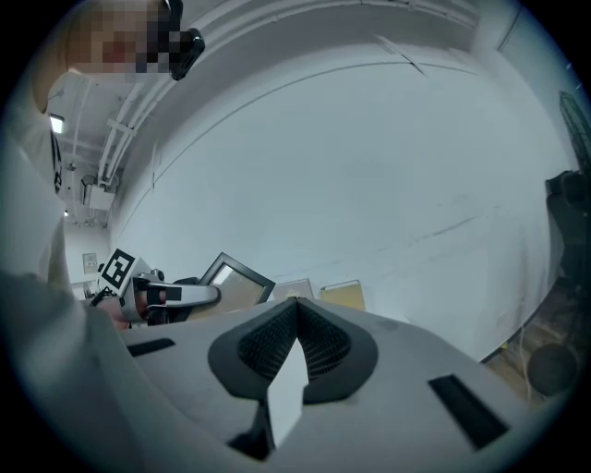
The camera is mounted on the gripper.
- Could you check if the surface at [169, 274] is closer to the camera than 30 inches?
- no
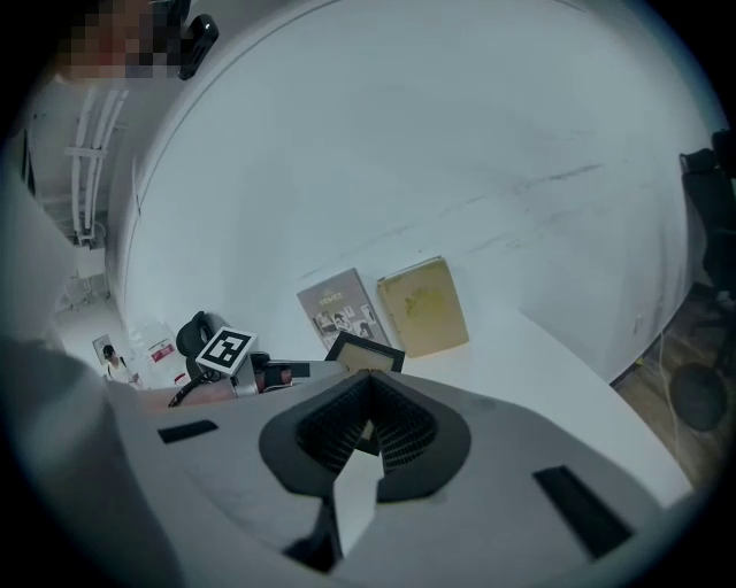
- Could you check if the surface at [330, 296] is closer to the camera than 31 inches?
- yes
